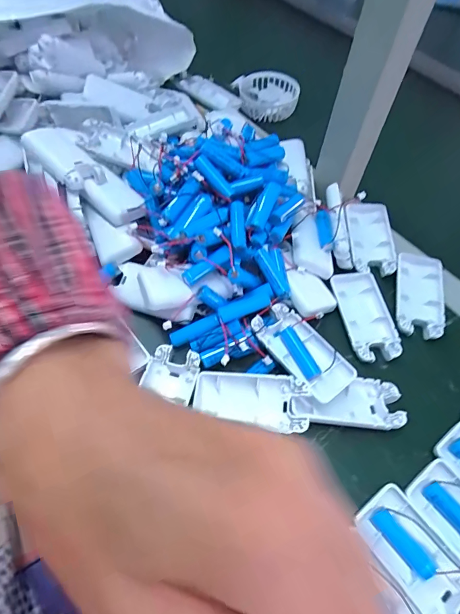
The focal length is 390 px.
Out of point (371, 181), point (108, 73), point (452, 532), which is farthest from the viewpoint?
point (371, 181)

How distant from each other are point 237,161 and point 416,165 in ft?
1.593

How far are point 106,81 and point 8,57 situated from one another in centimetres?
11.8

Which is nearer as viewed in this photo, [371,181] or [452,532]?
[452,532]

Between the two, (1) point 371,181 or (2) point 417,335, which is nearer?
(2) point 417,335

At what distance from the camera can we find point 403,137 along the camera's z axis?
2.256ft

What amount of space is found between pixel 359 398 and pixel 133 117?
1.328 ft

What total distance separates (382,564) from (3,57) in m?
0.646

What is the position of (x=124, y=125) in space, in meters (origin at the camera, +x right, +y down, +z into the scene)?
(-0.124, -0.214, 0.460)

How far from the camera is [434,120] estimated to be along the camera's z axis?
0.672 metres

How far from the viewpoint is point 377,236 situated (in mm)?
428

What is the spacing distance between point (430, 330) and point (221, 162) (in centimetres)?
25.8

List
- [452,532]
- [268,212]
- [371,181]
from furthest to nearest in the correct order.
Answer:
1. [371,181]
2. [268,212]
3. [452,532]

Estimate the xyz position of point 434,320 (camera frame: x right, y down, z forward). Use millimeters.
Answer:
(198, 13, 378)

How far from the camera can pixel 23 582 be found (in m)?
0.335

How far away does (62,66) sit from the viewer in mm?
429

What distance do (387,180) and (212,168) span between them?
1.542 ft

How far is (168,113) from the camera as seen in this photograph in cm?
47.5

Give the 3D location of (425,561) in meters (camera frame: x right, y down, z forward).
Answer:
(0.136, 0.176, 0.270)

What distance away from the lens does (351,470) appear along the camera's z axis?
1.047 ft

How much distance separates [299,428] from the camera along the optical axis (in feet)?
0.972

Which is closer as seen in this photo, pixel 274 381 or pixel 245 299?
pixel 274 381

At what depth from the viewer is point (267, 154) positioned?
40.5cm
